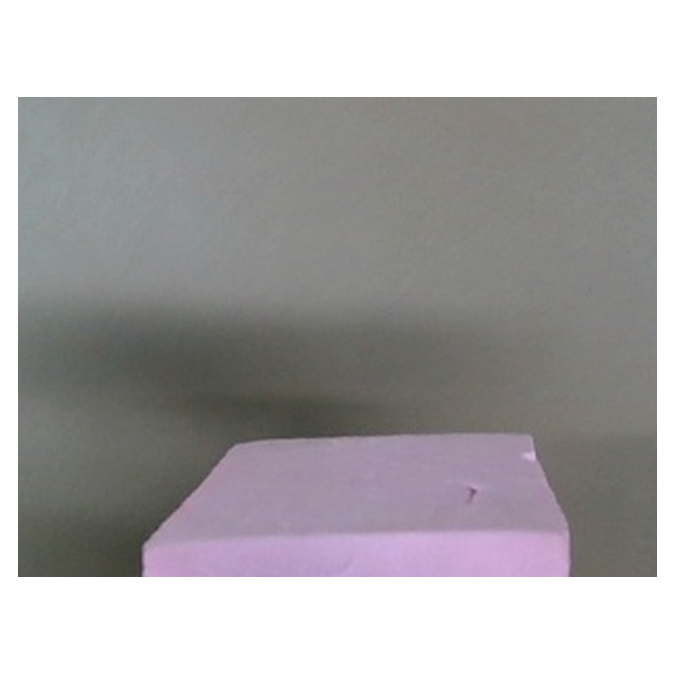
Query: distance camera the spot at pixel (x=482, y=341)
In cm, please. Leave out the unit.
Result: 29.1
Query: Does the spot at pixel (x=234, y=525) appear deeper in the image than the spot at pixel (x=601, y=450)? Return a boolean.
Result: false
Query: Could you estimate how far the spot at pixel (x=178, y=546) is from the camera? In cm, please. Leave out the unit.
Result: 12.5
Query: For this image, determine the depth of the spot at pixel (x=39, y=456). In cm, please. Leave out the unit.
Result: 34.6
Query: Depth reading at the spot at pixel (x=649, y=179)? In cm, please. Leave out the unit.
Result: 26.9
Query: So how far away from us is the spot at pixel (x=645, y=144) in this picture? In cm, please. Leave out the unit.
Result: 26.9
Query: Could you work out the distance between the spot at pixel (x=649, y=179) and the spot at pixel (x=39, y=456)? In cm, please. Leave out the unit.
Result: 26.1
